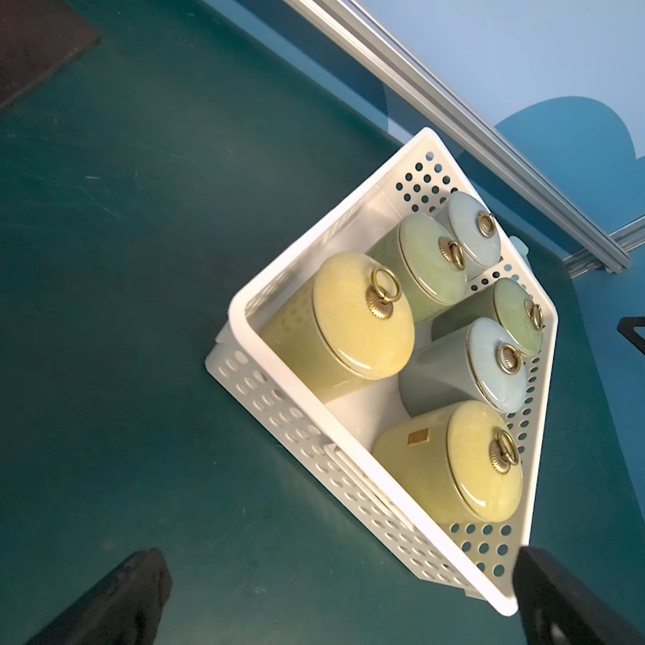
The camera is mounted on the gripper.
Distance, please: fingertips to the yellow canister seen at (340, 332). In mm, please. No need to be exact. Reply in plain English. The gap between the jaw tips and the yellow canister seen at (340, 332) is about 125 mm.
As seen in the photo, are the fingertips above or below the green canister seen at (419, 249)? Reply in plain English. In the photo, the fingertips are below the green canister seen at (419, 249).
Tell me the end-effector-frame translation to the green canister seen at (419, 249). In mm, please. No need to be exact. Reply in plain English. Measured from the fingertips in the gripper's frame, the green canister seen at (419, 249) lies 59 mm to the right, 27 mm up and 217 mm forward.
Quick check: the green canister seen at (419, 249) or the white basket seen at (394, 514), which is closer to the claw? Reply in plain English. Between the green canister seen at (419, 249) and the white basket, the closer to the fingers is the white basket.
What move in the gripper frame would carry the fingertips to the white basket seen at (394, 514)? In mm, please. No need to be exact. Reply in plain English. The hand-frame displacement from the fingertips to the white basket seen at (394, 514) is 31 mm to the right, 92 mm down and 89 mm forward.
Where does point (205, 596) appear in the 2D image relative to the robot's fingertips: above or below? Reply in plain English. In the 2D image, point (205, 596) is below the robot's fingertips.
